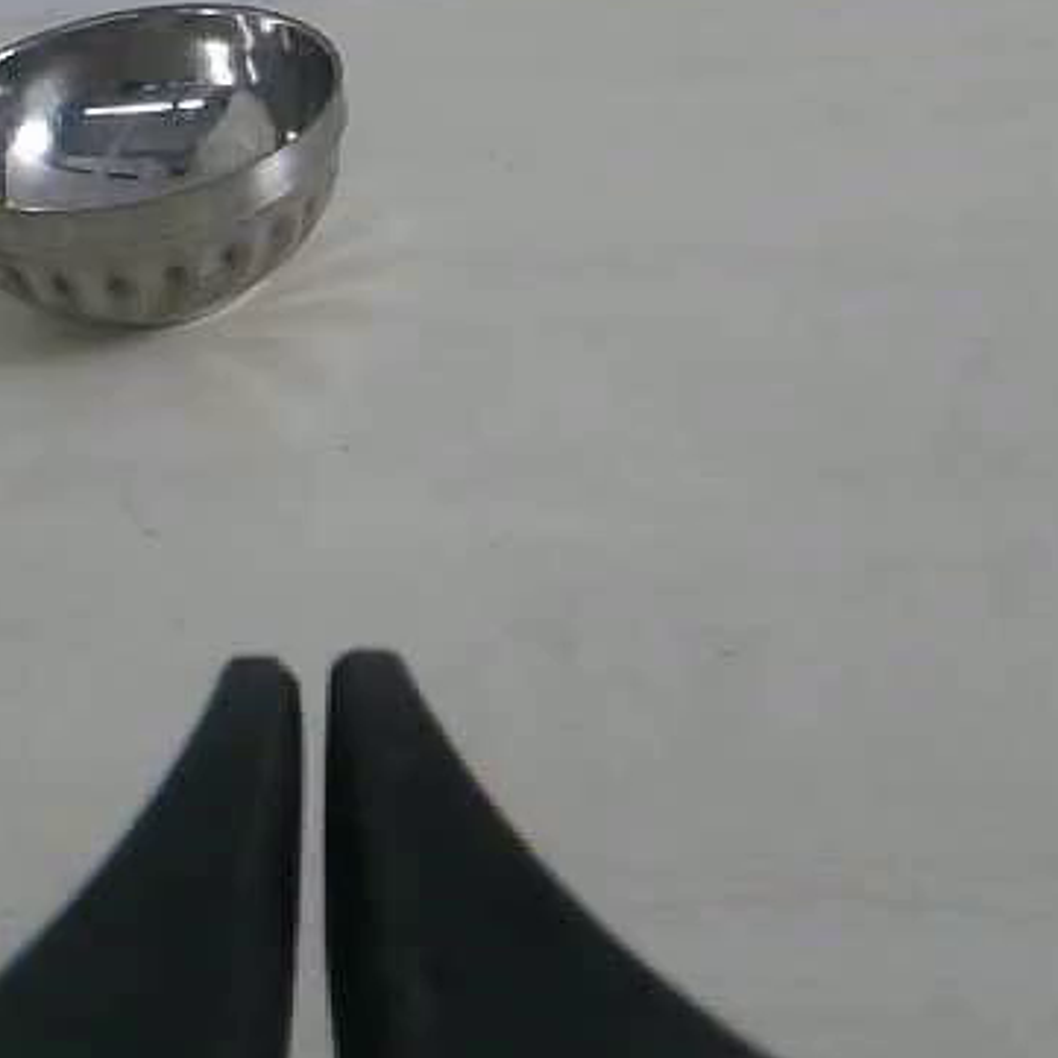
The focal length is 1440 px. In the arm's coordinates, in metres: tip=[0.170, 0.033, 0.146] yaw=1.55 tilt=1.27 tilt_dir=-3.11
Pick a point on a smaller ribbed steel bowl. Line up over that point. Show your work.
Smaller ribbed steel bowl: pixel (136, 159)
Going straight down, the gripper lands: below the image
Error right in the image ≈ -0.079 m
Error up in the image ≈ 0.346 m
Image right, in the arm's axes = (cos(yaw), sin(yaw)) = (cos(1.55), sin(1.55)) = (0.021, 1.000)
Image up, in the arm's axes = (-sin(yaw), cos(yaw)) = (-1.000, 0.021)
Move = error right × image right + error up × image up = -0.079 × (0.021, 1.000) + 0.346 × (-1.000, 0.021) = (-0.348, -0.072) m
New position = tip + move = (0.170, 0.033) + (-0.348, -0.072) = (-0.178, -0.039) m
Length of the move = √((-0.348)² + (-0.072)²) = 0.355 m
Lined up before moving (within 0.02 m)? 0.355 ≥ 0.02, so no
